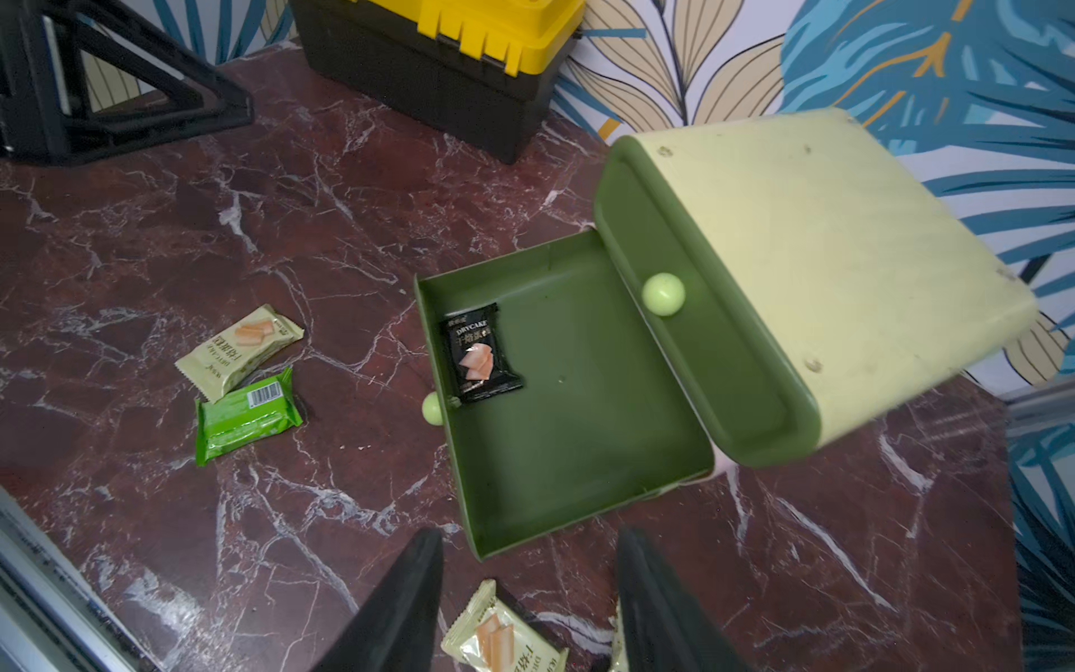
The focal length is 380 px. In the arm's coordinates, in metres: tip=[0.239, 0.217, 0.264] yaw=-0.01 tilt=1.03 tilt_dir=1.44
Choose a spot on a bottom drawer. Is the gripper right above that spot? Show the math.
Bottom drawer: pixel (576, 444)
Going straight down, the gripper lands at: (467, 571)
Offset right in the picture ≈ 0.074 m
Offset up in the picture ≈ 0.081 m
Picture right, in the arm's axes = (cos(yaw), sin(yaw)) = (cos(-0.01), sin(-0.01)) = (1.000, -0.010)
Picture up, in the arm's axes = (-sin(yaw), cos(yaw)) = (0.010, 1.000)
Move = offset right · picture right + offset up · picture up = 0.074 · (1.000, -0.010) + 0.081 · (0.010, 1.000) = (0.075, 0.080) m
Goal = tip + move = (0.239, 0.217) + (0.075, 0.080) = (0.314, 0.297) m
Distance to move = √(0.075² + 0.080²) = 0.110 m
Lined up (within 0.02 m)? 0.110 ≥ 0.02, so no
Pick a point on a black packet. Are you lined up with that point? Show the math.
Black packet: pixel (468, 327)
Going straight down, the gripper lands at: (467, 571)
Offset right in the picture ≈ -0.020 m
Offset up in the picture ≈ 0.167 m
Picture right, in the arm's axes = (cos(yaw), sin(yaw)) = (cos(-0.01), sin(-0.01)) = (1.000, -0.010)
Picture up, in the arm's axes = (-sin(yaw), cos(yaw)) = (0.010, 1.000)
Move = offset right · picture right + offset up · picture up = -0.020 · (1.000, -0.010) + 0.167 · (0.010, 1.000) = (-0.018, 0.167) m
Goal = tip + move = (0.239, 0.217) + (-0.018, 0.167) = (0.221, 0.384) m
Distance to move = √((-0.018)² + 0.167²) = 0.168 m
Lined up (within 0.02 m)? 0.168 ≥ 0.02, so no
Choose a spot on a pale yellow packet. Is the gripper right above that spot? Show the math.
Pale yellow packet: pixel (233, 353)
Going straight down, the gripper lands at: (467, 571)
Offset right in the picture ≈ -0.221 m
Offset up in the picture ≈ 0.151 m
Picture right, in the arm's axes = (cos(yaw), sin(yaw)) = (cos(-0.01), sin(-0.01)) = (1.000, -0.010)
Picture up, in the arm's axes = (-sin(yaw), cos(yaw)) = (0.010, 1.000)
Move = offset right · picture right + offset up · picture up = -0.221 · (1.000, -0.010) + 0.151 · (0.010, 1.000) = (-0.219, 0.153) m
Goal = tip + move = (0.239, 0.217) + (-0.219, 0.153) = (0.020, 0.370) m
Distance to move = √((-0.219)² + 0.153²) = 0.267 m
Lined up (within 0.02 m)? 0.267 ≥ 0.02, so no
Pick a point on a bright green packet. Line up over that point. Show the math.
Bright green packet: pixel (255, 411)
Going straight down, the gripper lands at: (467, 571)
Offset right in the picture ≈ -0.187 m
Offset up in the picture ≈ 0.104 m
Picture right, in the arm's axes = (cos(yaw), sin(yaw)) = (cos(-0.01), sin(-0.01)) = (1.000, -0.010)
Picture up, in the arm's axes = (-sin(yaw), cos(yaw)) = (0.010, 1.000)
Move = offset right · picture right + offset up · picture up = -0.187 · (1.000, -0.010) + 0.104 · (0.010, 1.000) = (-0.186, 0.106) m
Goal = tip + move = (0.239, 0.217) + (-0.186, 0.106) = (0.053, 0.323) m
Distance to move = √((-0.186)² + 0.106²) = 0.214 m
Already lined up (within 0.02 m)? 0.214 ≥ 0.02, so no
